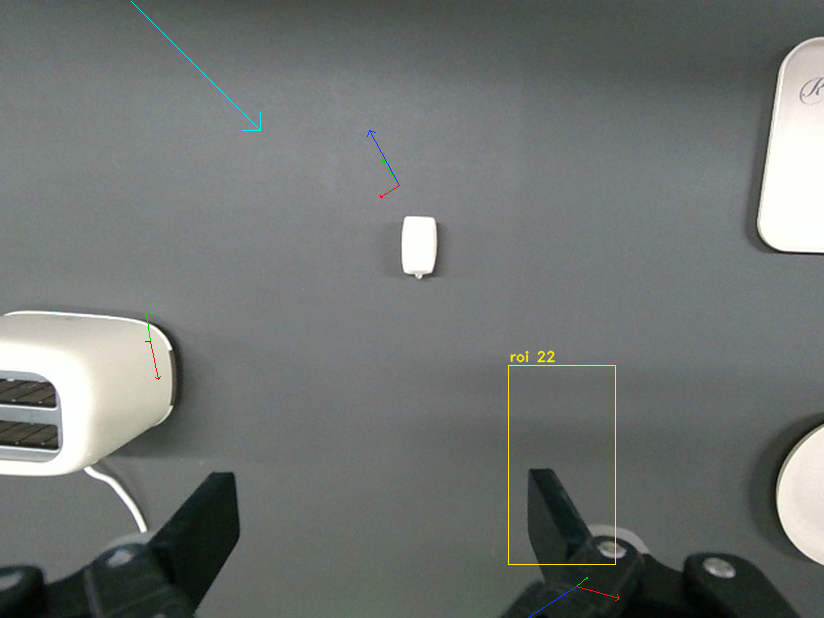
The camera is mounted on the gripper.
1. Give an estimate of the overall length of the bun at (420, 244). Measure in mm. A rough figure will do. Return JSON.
{"value_mm": 68}
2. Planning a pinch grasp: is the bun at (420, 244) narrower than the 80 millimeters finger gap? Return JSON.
{"value": true}
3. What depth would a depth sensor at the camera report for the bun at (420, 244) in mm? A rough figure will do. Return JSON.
{"value_mm": 544}
